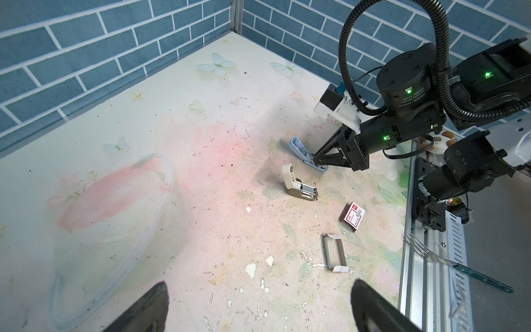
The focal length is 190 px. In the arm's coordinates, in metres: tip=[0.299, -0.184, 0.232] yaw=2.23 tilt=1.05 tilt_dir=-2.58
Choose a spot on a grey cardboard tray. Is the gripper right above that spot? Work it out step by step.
Grey cardboard tray: at (336, 261)
Where the gripper would land: (231, 304)
Gap right in the image ≈ 0.183 m
Gap up in the image ≈ 0.060 m
Image right, in the arm's axes = (cos(yaw), sin(yaw)) = (cos(2.23), sin(2.23)) = (-0.612, 0.790)
Image up, in the arm's axes = (-sin(yaw), cos(yaw)) = (-0.790, -0.612)
Move = gap right × image right + gap up × image up = 0.183 × (-0.612, 0.790) + 0.060 × (-0.790, -0.612) = (-0.159, 0.108) m
New position = tip + move = (0.299, -0.184) + (-0.159, 0.108) = (0.140, -0.076) m
Length of the move = √((-0.159)² + 0.108²) = 0.192 m
Lined up (within 0.02 m)? 0.192 ≥ 0.02, so no
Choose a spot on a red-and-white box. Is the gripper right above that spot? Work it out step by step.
Red-and-white box: at (354, 215)
Where the gripper would land: (231, 304)
Gap right in the image ≈ 0.240 m
Gap up in the image ≈ 0.144 m
Image right, in the arm's axes = (cos(yaw), sin(yaw)) = (cos(2.23), sin(2.23)) = (-0.612, 0.790)
Image up, in the arm's axes = (-sin(yaw), cos(yaw)) = (-0.790, -0.612)
Move = gap right × image right + gap up × image up = 0.240 × (-0.612, 0.790) + 0.144 × (-0.790, -0.612) = (-0.261, 0.101) m
New position = tip + move = (0.299, -0.184) + (-0.261, 0.101) = (0.038, -0.083) m
Length of the move = √((-0.261)² + 0.101²) = 0.280 m
Lined up (within 0.02 m)? 0.280 ≥ 0.02, so no
